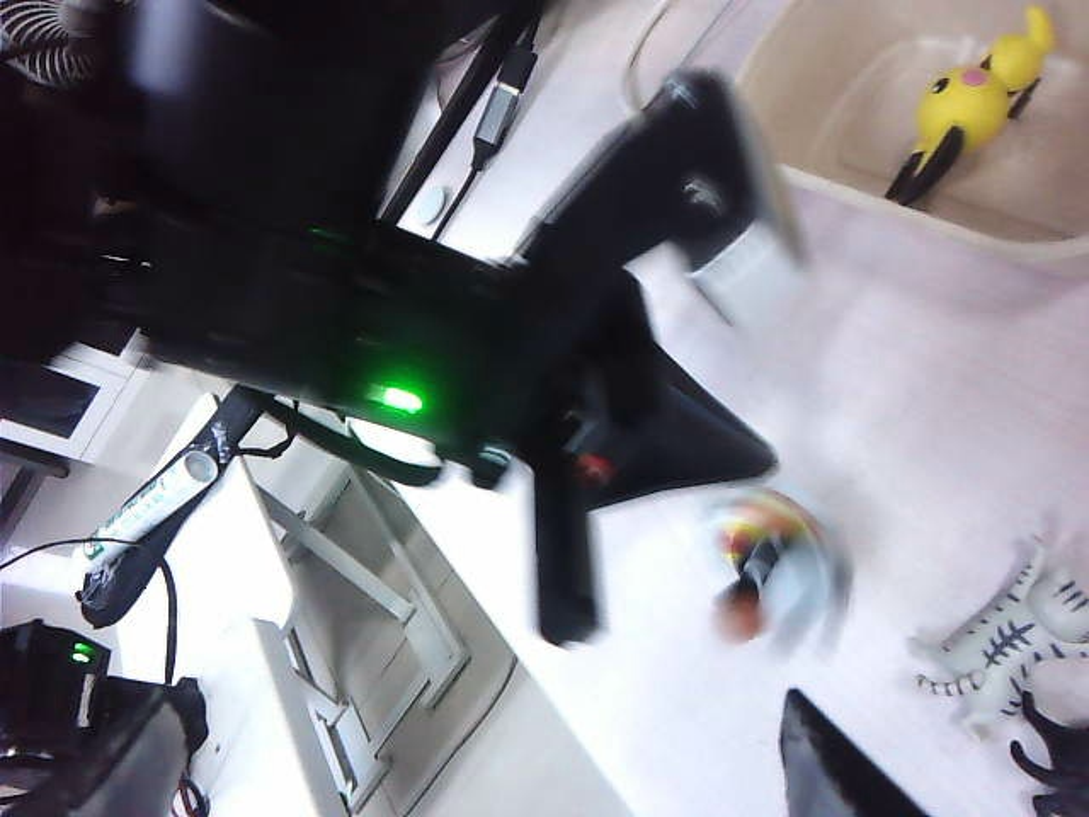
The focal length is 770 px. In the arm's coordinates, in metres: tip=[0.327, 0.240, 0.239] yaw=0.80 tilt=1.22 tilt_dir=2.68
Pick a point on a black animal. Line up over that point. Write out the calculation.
Black animal: at (1059, 761)
Going straight down, the gripper lands: below the picture
Gap right in the picture ≈ 0.029 m
Gap up in the picture ≈ 0.014 m
Picture right, in the arm's axes = (cos(yaw), sin(yaw)) = (cos(0.80), sin(0.80)) = (0.697, 0.717)
Picture up, in the arm's axes = (-sin(yaw), cos(yaw)) = (-0.717, 0.697)
Move = gap right × picture right + gap up × picture up = 0.029 × (0.697, 0.717) + 0.014 × (-0.717, 0.697) = (0.010, 0.031) m
Target = tip + move = (0.327, 0.240) + (0.010, 0.031) = (0.337, 0.271) m
Length of the move = √(0.010² + 0.031²) = 0.033 m
Lined up to begin with (within 0.02 m)? 0.033 ≥ 0.02, so no
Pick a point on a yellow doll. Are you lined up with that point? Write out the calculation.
Yellow doll: at (967, 106)
Going straight down, the gripper lands: below the picture
Gap right in the picture ≈ 0.067 m
Gap up in the picture ≈ 0.227 m
Picture right, in the arm's axes = (cos(yaw), sin(yaw)) = (cos(0.80), sin(0.80)) = (0.697, 0.717)
Picture up, in the arm's axes = (-sin(yaw), cos(yaw)) = (-0.717, 0.697)
Move = gap right × picture right + gap up × picture up = 0.067 × (0.697, 0.717) + 0.227 × (-0.717, 0.697) = (-0.116, 0.206) m
Target = tip + move = (0.327, 0.240) + (-0.116, 0.206) = (0.211, 0.446) m
Length of the move = √((-0.116)² + 0.206²) = 0.236 m
Lined up (within 0.02 m)? 0.236 ≥ 0.02, so no
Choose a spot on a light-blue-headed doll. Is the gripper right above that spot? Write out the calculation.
Light-blue-headed doll: at (775, 571)
Going straight down, the gripper lands: below the picture
Gap right in the picture ≈ -0.046 m
Gap up in the picture ≈ 0.086 m
Picture right, in the arm's axes = (cos(yaw), sin(yaw)) = (cos(0.80), sin(0.80)) = (0.697, 0.717)
Picture up, in the arm's axes = (-sin(yaw), cos(yaw)) = (-0.717, 0.697)
Move = gap right × picture right + gap up × picture up = -0.046 × (0.697, 0.717) + 0.086 × (-0.717, 0.697) = (-0.094, 0.027) m
Target = tip + move = (0.327, 0.240) + (-0.094, 0.027) = (0.233, 0.267) m
Length of the move = √((-0.094)² + 0.027²) = 0.098 m
Lined up (within 0.02 m)? 0.098 ≥ 0.02, so no
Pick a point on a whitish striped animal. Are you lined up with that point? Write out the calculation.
Whitish striped animal: at (1008, 639)
Going straight down, the gripper lands: below the picture
Gap right in the picture ≈ 0.024 m
Gap up in the picture ≈ 0.050 m
Picture right, in the arm's axes = (cos(yaw), sin(yaw)) = (cos(0.80), sin(0.80)) = (0.697, 0.717)
Picture up, in the arm's axes = (-sin(yaw), cos(yaw)) = (-0.717, 0.697)
Move = gap right × picture right + gap up × picture up = 0.024 × (0.697, 0.717) + 0.050 × (-0.717, 0.697) = (-0.019, 0.052) m
Target = tip + move = (0.327, 0.240) + (-0.019, 0.052) = (0.308, 0.292) m
Length of the move = √((-0.019)² + 0.052²) = 0.055 m
Lined up (within 0.02 m)? 0.055 ≥ 0.02, so no
